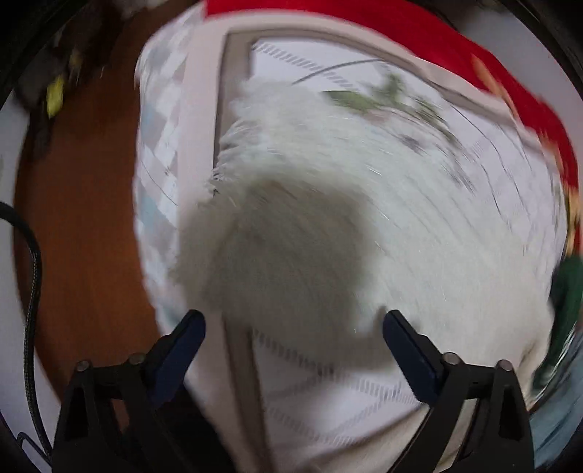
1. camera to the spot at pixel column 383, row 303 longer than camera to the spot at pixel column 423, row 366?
Yes
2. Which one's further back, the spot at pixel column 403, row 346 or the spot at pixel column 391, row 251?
spot at pixel column 391, row 251
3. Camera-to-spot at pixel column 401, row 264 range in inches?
5.3
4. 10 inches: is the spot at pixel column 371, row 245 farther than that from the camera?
No
